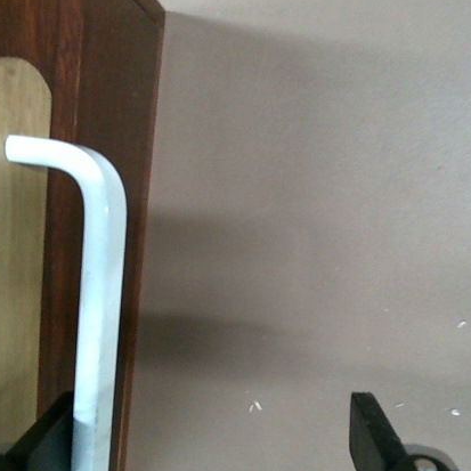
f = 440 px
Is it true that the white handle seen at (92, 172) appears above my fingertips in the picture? yes
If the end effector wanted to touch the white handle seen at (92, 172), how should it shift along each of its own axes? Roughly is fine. left: 3cm, up: 9cm, back: 3cm
